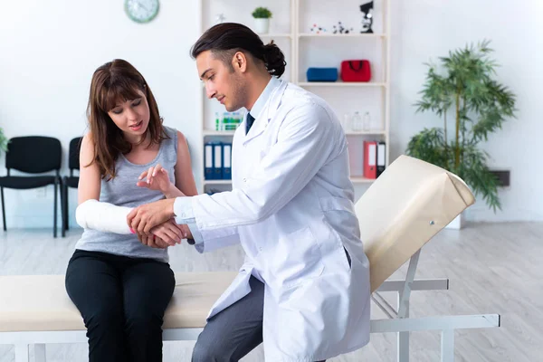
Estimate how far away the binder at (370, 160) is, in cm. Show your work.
Endpoints: (370, 140), (370, 179)
Physical size ≈ 27.7 cm
Size in pixels = 179 − 140 = 39 px
Focal length ≈ 730 px
Depth = focal length × physical size ÷ size in pixels = 730 × 27.7 ÷ 39 = 518.5 cm
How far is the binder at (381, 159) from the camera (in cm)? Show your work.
Endpoints: (379, 141), (378, 176)
Physical size ≈ 25.3 cm
Size in pixels = √((379 − 378)² + (176 − 141)²) = 35 px
Depth = focal length × physical size ÷ size in pixels = 730 × 25.3 ÷ 35 = 527.7 cm
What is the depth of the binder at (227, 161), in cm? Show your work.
Endpoints: (227, 143), (226, 180)
Physical size ≈ 26.2 cm
Size in pixels = √((227 − 226)² + (180 − 143)²) = 37 px
Depth = focal length × physical size ÷ size in pixels = 730 × 26.2 ÷ 37 = 516.9 cm
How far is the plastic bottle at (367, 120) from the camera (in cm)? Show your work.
Endpoints: (367, 111), (366, 131)
Physical size ≈ 14.6 cm
Size in pixels = √((367 − 366)² + (131 − 111)²) = 20 px
Depth = focal length × physical size ÷ size in pixels = 730 × 14.6 ÷ 20 = 532.9 cm
